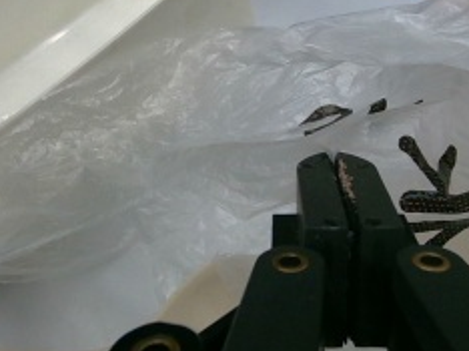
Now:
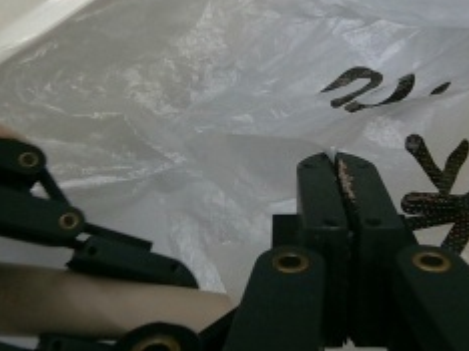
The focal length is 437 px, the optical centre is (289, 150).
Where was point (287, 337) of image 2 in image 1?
on the gripper
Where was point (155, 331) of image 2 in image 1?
on the gripper
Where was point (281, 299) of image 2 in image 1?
on the gripper
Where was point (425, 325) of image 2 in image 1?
on the gripper
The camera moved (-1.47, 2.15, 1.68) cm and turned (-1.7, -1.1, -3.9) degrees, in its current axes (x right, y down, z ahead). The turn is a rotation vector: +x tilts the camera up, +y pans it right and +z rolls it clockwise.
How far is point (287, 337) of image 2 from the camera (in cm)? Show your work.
Match in image 1: it moves with the camera, so can't triangulate
Depth by eye ≈ 5.4 cm
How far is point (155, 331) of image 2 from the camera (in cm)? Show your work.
Match in image 1: it moves with the camera, so can't triangulate
Depth by eye ≈ 5.8 cm
